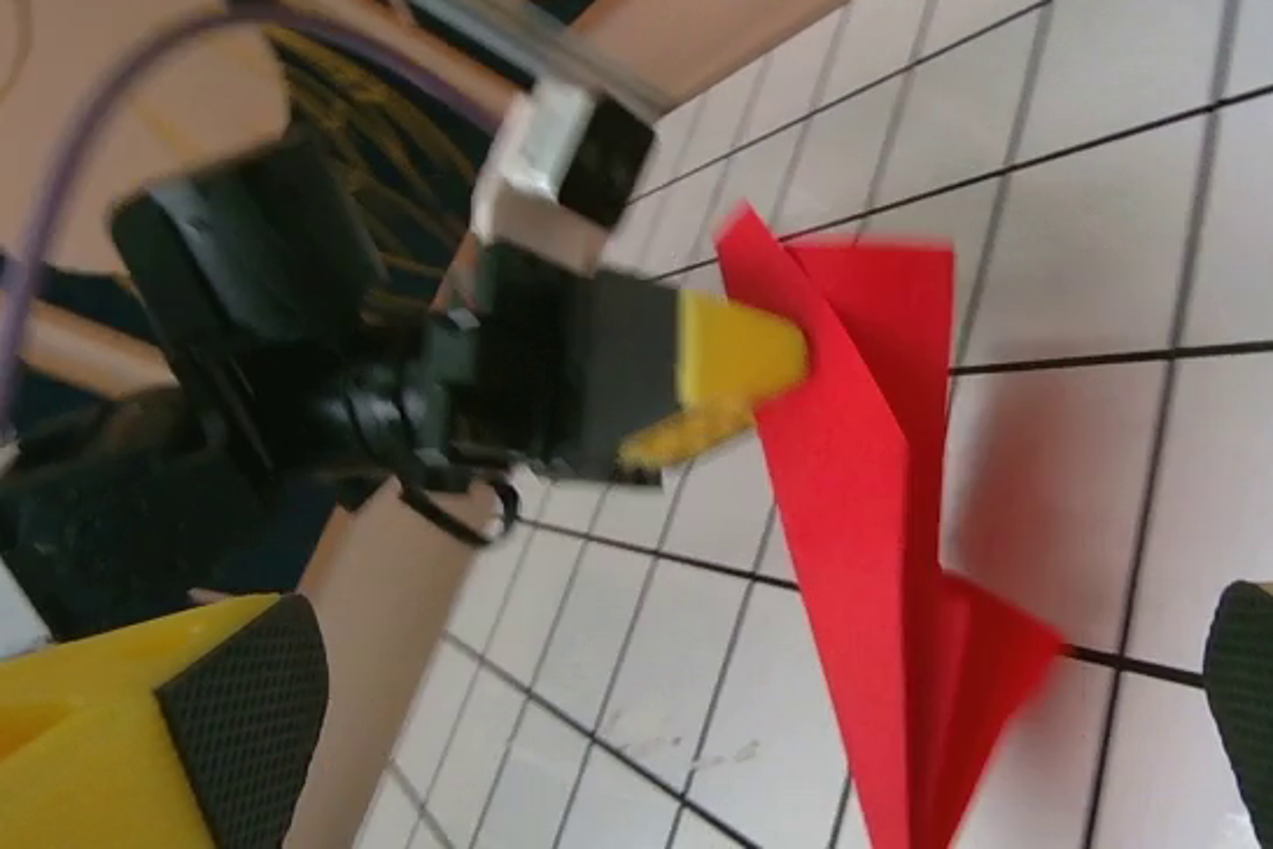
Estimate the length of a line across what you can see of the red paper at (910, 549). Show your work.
True size ≈ 15.3 cm
Edges: (827, 246), (975, 784)
Apparent size = √((975 - 827)² + (784 - 246)²) = 558 px
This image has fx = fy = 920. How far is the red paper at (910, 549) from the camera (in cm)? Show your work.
Distance from the camera = focal length × true size / apparent size = 920 × 15.3 / 558 = 25.2 cm
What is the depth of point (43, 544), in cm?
27.9
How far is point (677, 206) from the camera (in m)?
0.75
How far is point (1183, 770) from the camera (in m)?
0.24
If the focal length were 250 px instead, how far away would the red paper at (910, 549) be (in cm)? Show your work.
Distance from the camera = focal length × true size / apparent size = 250 × 15.3 / 558 = 6.9 cm
